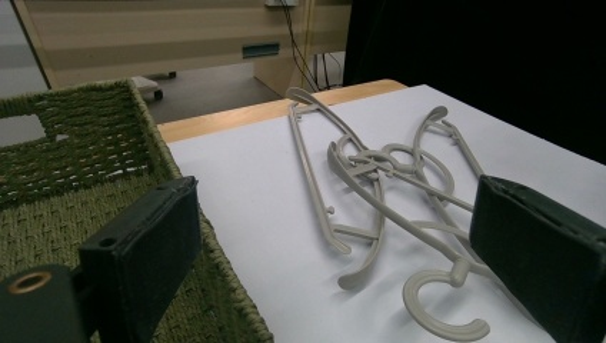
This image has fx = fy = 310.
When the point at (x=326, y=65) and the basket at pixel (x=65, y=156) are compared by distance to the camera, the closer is the basket at pixel (x=65, y=156).
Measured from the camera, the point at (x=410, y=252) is 324 mm away.
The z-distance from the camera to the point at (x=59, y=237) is 288 mm.
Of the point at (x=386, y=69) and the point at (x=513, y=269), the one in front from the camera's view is the point at (x=513, y=269).
